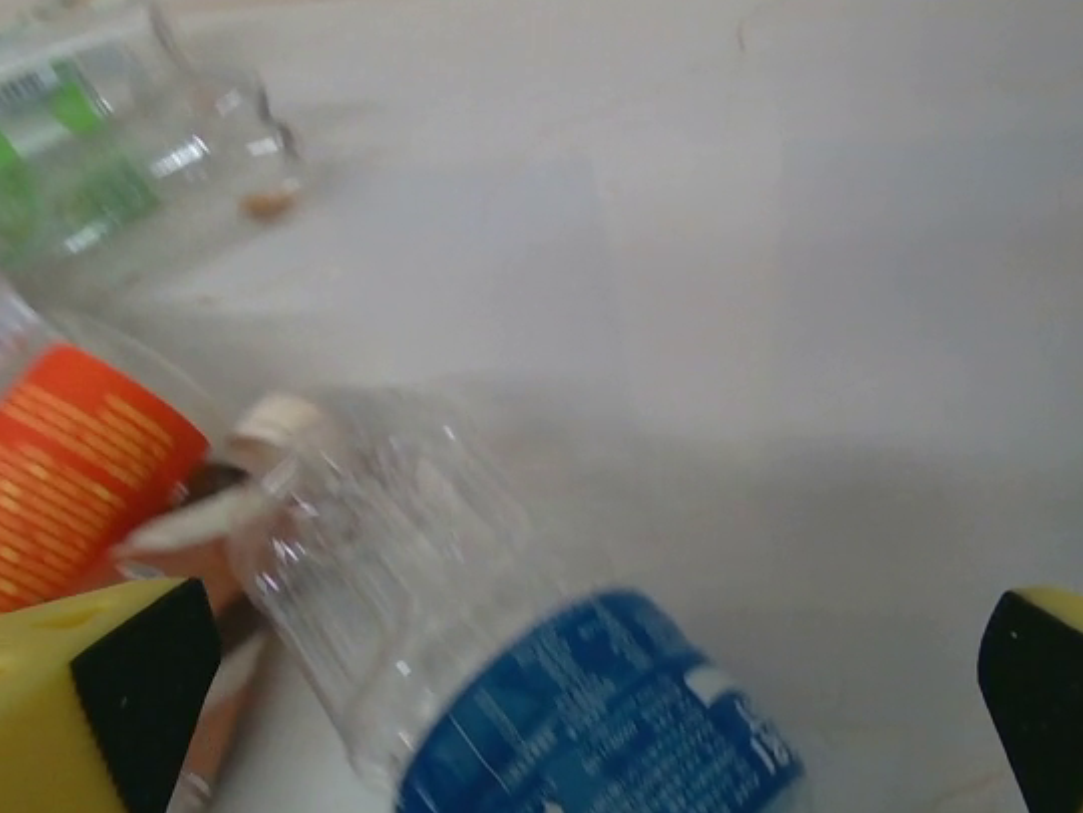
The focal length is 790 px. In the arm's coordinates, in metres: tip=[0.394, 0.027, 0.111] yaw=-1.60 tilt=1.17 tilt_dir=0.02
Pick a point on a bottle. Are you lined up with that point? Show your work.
Bottle: pixel (494, 681)
Going straight down, the gripper lands at: (630, 723)
Offset right in the picture: about -0.023 m
Offset up in the picture: about 0.007 m
Picture right, in the arm's axes = (cos(yaw), sin(yaw)) = (cos(-1.60), sin(-1.60)) = (-0.029, -1.000)
Picture up, in the arm's axes = (-sin(yaw), cos(yaw)) = (1.000, -0.029)
Move = offset right * picture right + offset up * picture up = -0.023 * (-0.029, -1.000) + 0.007 * (1.000, -0.029) = (0.008, 0.023) m
Target = tip + move = (0.394, 0.027) + (0.008, 0.023) = (0.402, 0.050) m
Length of the move = sqrt(0.008^2 + 0.023^2) = 0.024 m
Lined up (within 0.02 m)? 0.024 >= 0.02, so no
